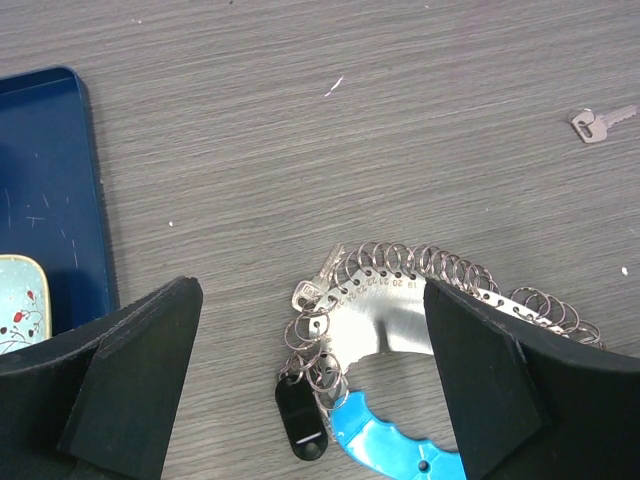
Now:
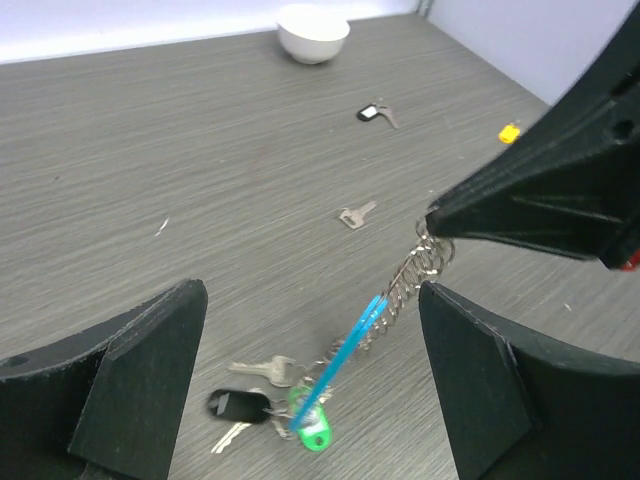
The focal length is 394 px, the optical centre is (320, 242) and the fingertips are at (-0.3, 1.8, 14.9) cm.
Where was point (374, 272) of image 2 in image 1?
[597, 214]
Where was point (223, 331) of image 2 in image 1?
[376, 236]
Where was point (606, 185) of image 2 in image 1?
out of view
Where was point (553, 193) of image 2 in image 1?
out of view
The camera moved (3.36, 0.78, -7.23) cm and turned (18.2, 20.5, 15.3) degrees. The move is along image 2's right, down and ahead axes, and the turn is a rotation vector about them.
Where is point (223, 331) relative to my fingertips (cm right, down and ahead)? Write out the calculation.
In image 1: (376, 236)
Lens distortion: small
Corrected for the turn = (376, 236) rotated by (-18.2, -20.5, -15.3) degrees = (247, 370)
Disparity in y = 370 - 331 = 39 px
Pixels from centre = 370 - 242 = 128 px
Depth = (focal length · move down - pixels from centre · move ahead) / disparity = (394 · 0.78 - 128 · (-7.23)) / 39 = (307.32 - (-925.44)) / 39 = 1232.76 / 39 = 31.6 cm
Right of the camera = (x - centre x) · depth / focal length = (223 - 320) · 31.6 / 394 = -7.8 cm
Down from the camera = (y - centre y) · depth / focal length = (331 - 242) · 31.6 / 394 = 7.1 cm
Offset = (right, down, depth) - fingertips = (-7.8, 7.1, 31.6) - (-0.3, 1.8, 14.9) = (-7.5, 5.3, 16.7) cm
Between the fingers? no
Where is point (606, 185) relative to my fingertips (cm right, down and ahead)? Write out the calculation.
In image 1: out of view, so can't triangulate
Depth ≈ 16.3 cm
Right of the camera ≈ 12.0 cm
Down from the camera ≈ -2.4 cm
Offset = (right, down, depth) - fingertips = (12.0, -2.4, 16.3) - (-0.3, 1.8, 14.9) = (12.3, -4.2, 1.4) cm
Between the fingers? no
